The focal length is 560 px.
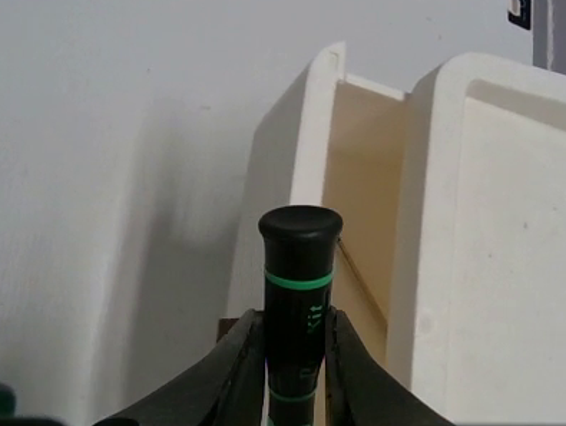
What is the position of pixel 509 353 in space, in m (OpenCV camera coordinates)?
(0.098, 0.060, 0.232)

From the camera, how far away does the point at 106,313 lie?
0.41 m

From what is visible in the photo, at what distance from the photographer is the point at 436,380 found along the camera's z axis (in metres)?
0.20

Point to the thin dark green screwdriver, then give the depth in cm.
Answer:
(298, 245), 12.2 cm

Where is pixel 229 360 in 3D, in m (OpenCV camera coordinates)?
(-0.010, 0.028, 0.105)

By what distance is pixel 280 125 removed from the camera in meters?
0.27

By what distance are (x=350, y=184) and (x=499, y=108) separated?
84 millimetres

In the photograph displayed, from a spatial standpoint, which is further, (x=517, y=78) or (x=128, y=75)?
(x=128, y=75)

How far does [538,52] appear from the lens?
638 mm

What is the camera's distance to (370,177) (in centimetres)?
29.5

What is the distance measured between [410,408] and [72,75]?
0.42 metres

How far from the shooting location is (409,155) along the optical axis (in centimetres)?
24.4

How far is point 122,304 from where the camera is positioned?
41.1 centimetres

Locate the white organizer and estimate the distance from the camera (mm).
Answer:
(434, 197), 226 mm

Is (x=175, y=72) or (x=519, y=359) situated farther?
(x=175, y=72)

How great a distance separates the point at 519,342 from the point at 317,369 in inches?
5.36

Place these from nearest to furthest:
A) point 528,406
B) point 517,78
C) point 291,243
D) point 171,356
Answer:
point 291,243 < point 528,406 < point 517,78 < point 171,356

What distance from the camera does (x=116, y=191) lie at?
1.414ft
